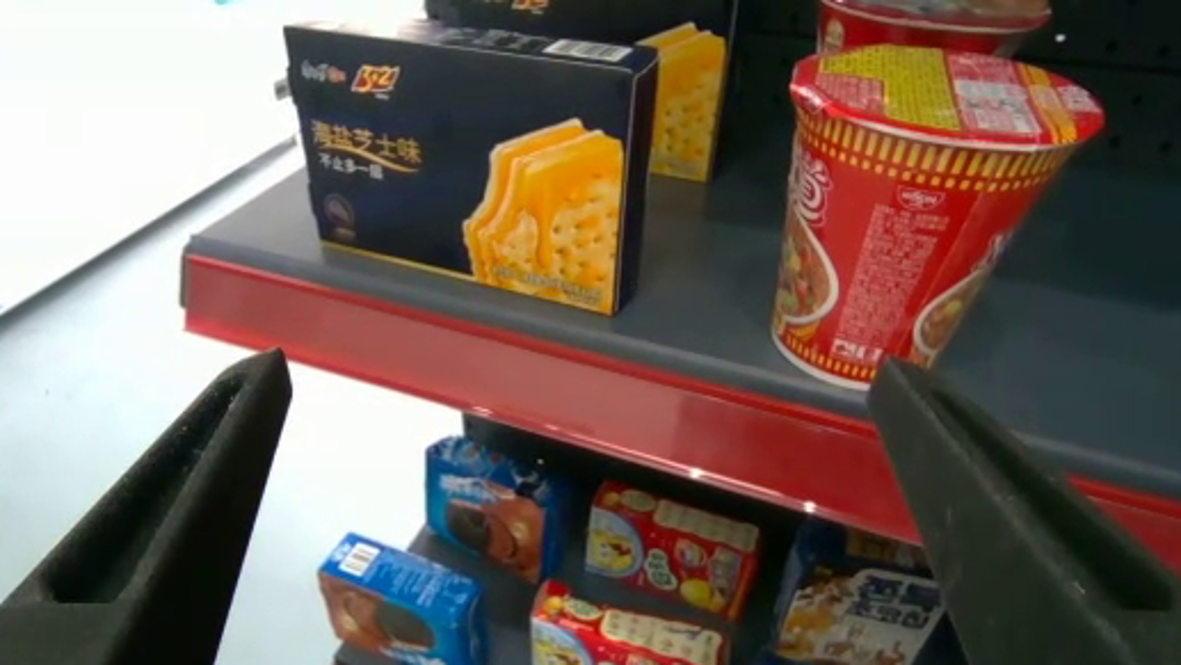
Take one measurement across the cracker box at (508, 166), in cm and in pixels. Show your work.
Real span ≈ 14.0 cm
Endpoints: (302, 141), (645, 183)
Span in the image = √((645 − 302)² + (183 − 141)²) = 346 px
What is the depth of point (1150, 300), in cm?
31.6
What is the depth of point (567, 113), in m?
0.254
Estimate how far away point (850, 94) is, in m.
0.222
